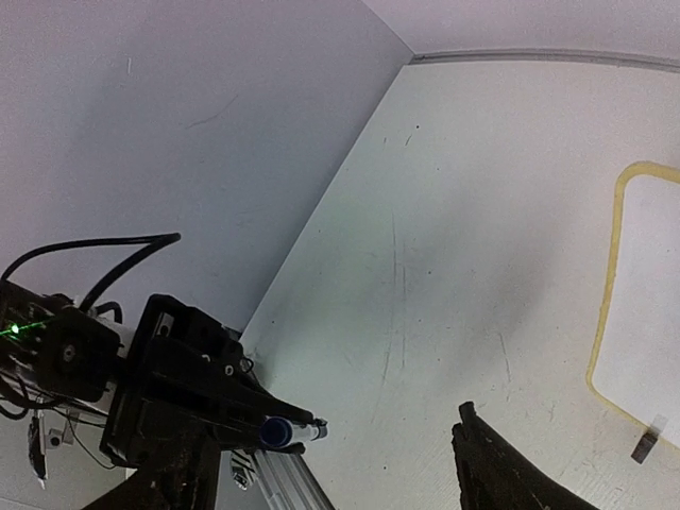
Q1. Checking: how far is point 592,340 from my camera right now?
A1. 282 mm

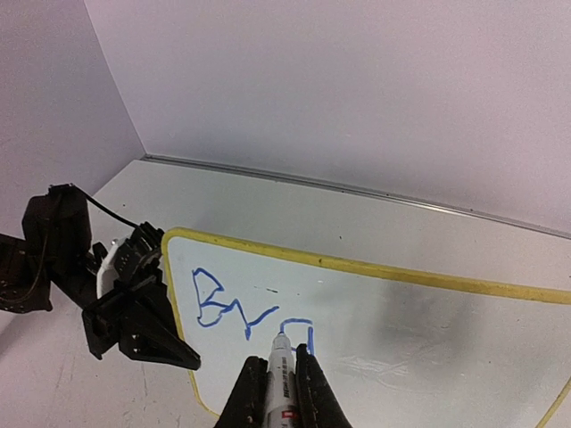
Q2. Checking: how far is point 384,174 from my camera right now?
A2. 503 mm

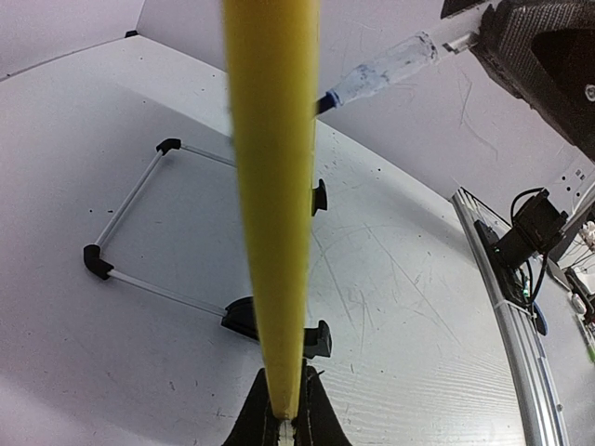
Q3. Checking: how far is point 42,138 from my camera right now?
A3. 223 mm

